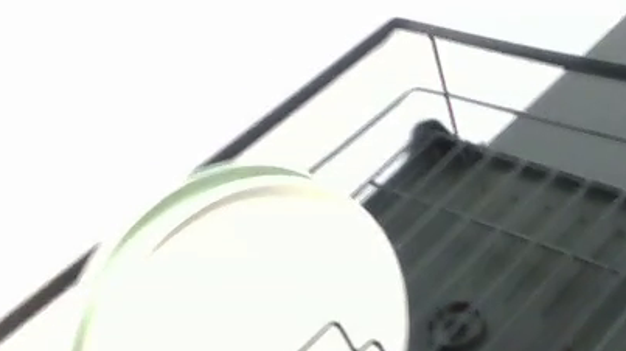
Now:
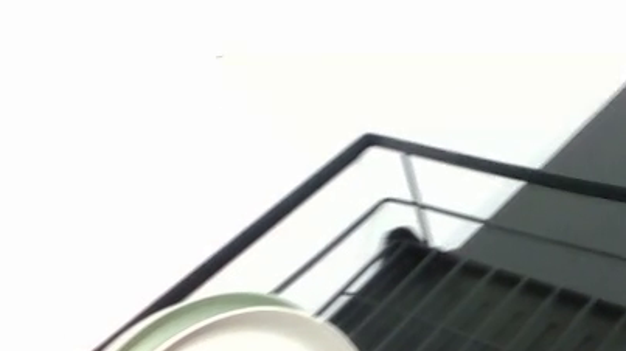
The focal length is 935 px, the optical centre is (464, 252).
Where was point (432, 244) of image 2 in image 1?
[462, 137]
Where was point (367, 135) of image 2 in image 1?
[394, 20]
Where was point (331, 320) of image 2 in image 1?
[358, 205]
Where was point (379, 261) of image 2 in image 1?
[407, 153]
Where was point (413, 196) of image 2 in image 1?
[443, 85]
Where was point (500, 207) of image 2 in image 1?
[535, 99]
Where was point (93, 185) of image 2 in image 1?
[119, 55]
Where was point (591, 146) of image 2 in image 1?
out of view
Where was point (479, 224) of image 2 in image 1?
[510, 115]
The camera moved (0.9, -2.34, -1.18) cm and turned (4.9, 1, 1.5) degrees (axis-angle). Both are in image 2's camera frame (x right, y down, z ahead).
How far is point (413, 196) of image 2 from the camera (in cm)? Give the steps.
Match in image 1: (443, 85)
Lens distortion: small
Corrected for the turn = (443, 85) rotated by (-4.9, -1, -1.5) degrees = (424, 167)
Parallax in y = 167 - 196 = -29 px
Pixels from centre = 167 - 252 = -85 px
Depth = (focal length · move down - pixels from centre · move ahead) / parallax = (935 · (-2.34) - (-85) · (-1.18)) / (-29) = (-2187.9 - 100.3) / (-29) = -2288.2 / (-29) = 78.9 cm
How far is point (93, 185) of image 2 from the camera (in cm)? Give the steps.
Match in image 1: (119, 55)
Lens distortion: small
Corrected for the turn = (119, 55) rotated by (-4.9, -1, -1.5) degrees = (101, 145)
Parallax in y = 145 - 185 = -40 px
Pixels from centre = 145 - 252 = -107 px
Depth = (focal length · move down - pixels from centre · move ahead) / parallax = (935 · (-2.34) - (-107) · (-1.18)) / (-40) = (-2187.9 - 126.26) / (-40) = -2314.16 / (-40) = 57.9 cm
